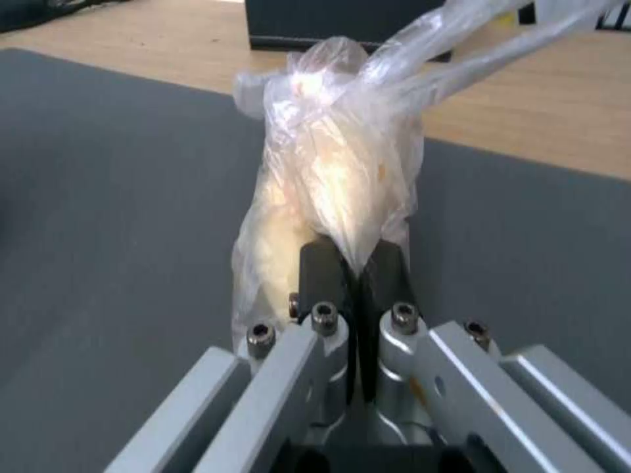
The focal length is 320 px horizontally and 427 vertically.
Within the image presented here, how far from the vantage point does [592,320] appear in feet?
0.371

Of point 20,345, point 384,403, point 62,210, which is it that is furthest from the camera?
point 62,210

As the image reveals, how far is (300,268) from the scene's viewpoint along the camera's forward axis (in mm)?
112

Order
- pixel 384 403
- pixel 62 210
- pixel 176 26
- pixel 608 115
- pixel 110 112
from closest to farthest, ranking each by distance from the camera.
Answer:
pixel 384 403, pixel 62 210, pixel 608 115, pixel 110 112, pixel 176 26

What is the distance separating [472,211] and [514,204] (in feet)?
0.072

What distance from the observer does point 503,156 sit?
0.179m

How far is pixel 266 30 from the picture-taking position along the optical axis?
0.322 m

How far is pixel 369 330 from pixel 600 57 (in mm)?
306

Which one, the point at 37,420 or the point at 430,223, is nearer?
the point at 37,420

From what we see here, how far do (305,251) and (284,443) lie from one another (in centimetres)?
5.9

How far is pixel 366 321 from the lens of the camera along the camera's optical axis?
0.332 feet

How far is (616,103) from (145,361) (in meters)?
0.299

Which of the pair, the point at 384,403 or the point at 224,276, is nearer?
the point at 384,403

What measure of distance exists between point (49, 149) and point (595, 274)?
305 millimetres

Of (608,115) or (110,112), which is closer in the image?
(608,115)

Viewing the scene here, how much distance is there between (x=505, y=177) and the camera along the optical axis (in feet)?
0.551

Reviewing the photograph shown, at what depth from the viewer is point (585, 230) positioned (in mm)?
141

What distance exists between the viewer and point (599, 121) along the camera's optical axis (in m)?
0.199

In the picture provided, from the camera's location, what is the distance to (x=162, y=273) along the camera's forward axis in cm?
13.8

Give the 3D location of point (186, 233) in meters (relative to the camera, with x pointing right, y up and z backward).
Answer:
(-0.062, 0.001, -0.153)

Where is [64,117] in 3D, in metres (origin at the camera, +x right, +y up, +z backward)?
(-0.190, 0.066, -0.240)

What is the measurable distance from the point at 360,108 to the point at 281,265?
57 millimetres

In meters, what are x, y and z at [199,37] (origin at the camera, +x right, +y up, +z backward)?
(-0.129, 0.166, -0.355)
